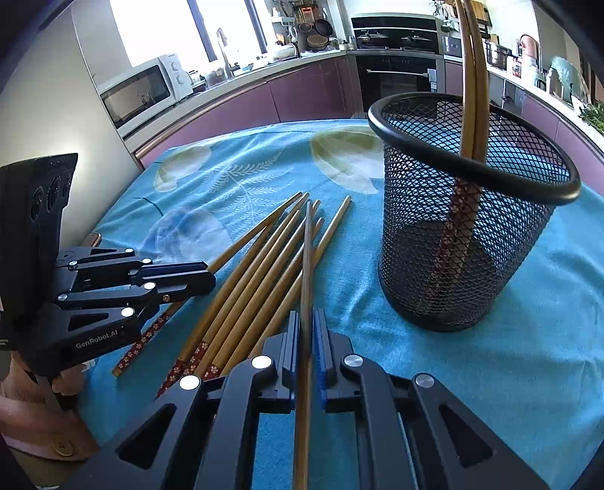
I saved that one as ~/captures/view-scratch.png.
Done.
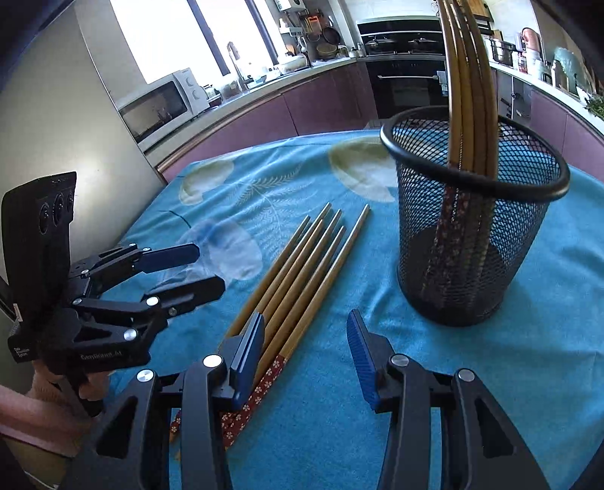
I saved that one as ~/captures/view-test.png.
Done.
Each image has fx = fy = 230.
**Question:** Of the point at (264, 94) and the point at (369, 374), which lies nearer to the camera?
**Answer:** The point at (369, 374)

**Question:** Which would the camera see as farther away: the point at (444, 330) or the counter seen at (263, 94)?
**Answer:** The counter seen at (263, 94)

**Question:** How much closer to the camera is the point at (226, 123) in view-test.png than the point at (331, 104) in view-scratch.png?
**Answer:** 856 mm

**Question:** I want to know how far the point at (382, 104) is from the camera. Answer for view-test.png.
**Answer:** About 1833 mm

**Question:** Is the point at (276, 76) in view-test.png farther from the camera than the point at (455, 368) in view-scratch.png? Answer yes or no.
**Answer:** Yes

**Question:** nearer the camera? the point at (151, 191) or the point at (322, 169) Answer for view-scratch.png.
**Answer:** The point at (322, 169)

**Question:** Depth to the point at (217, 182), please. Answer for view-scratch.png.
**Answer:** About 249 mm

